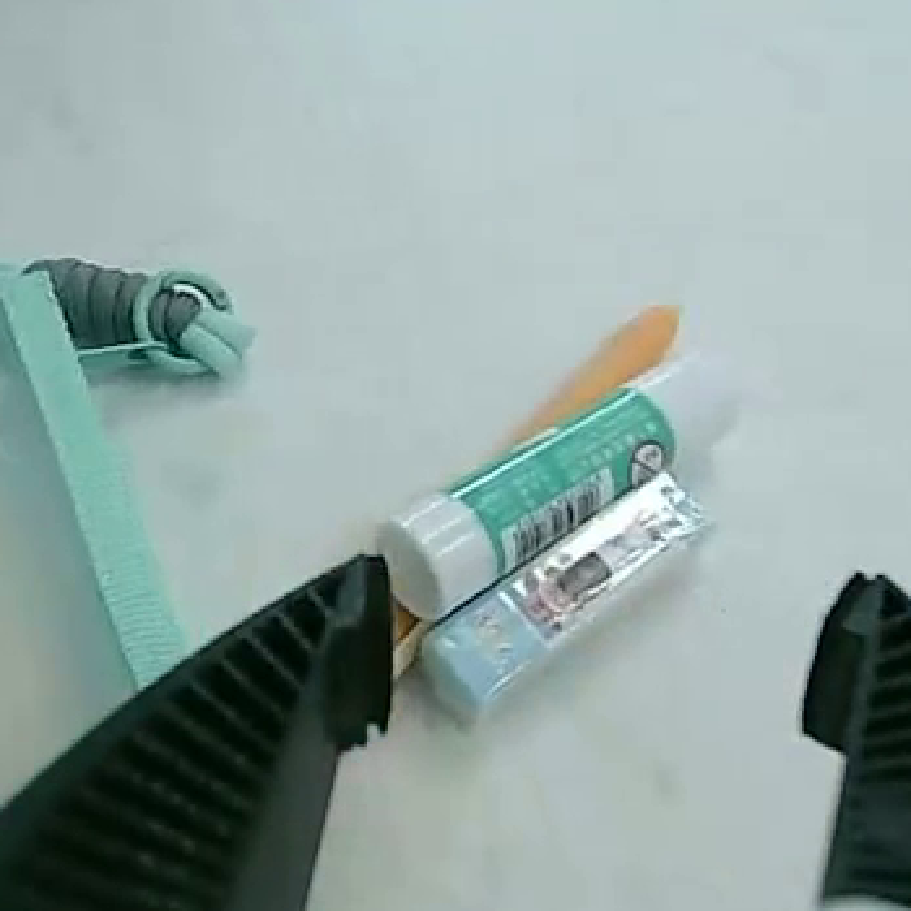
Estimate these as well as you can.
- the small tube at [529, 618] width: 1.4 centimeters.
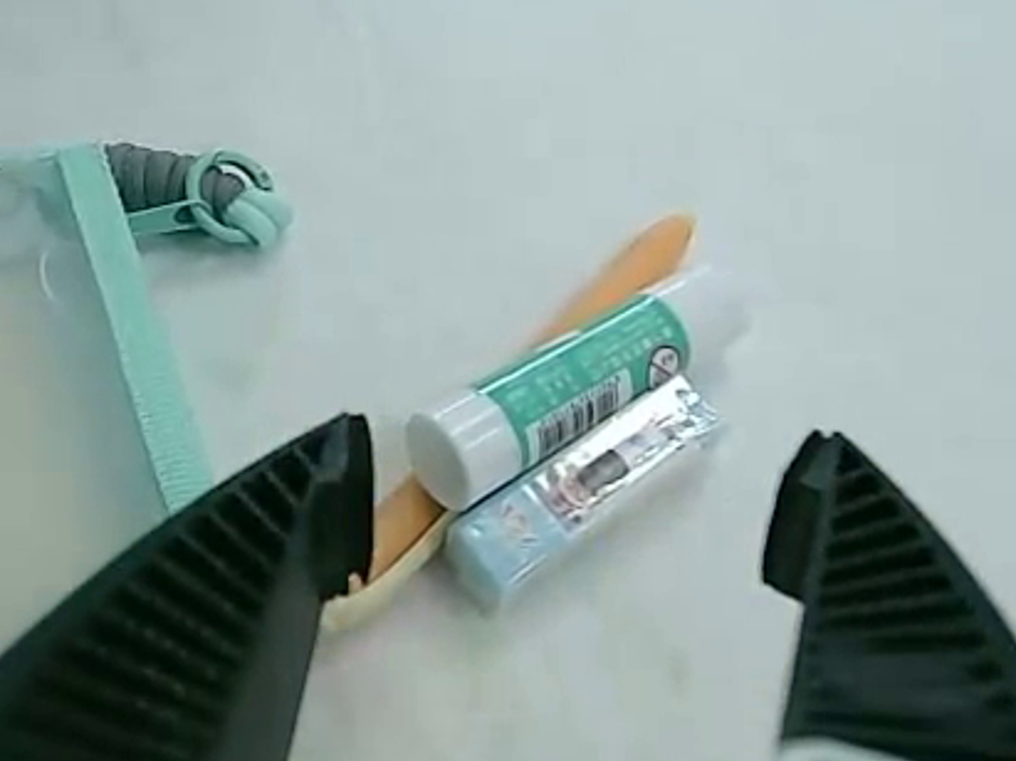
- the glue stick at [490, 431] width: 1.8 centimeters.
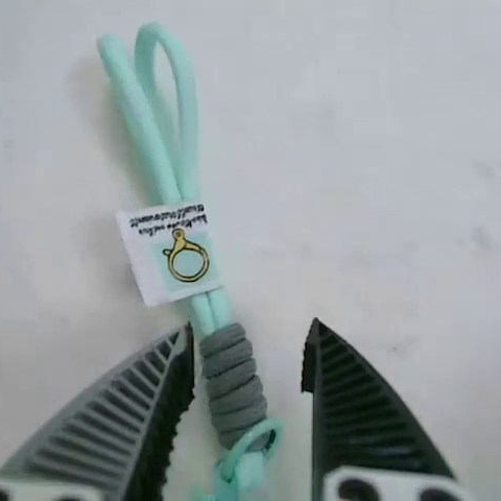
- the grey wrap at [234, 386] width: 1.6 centimeters.
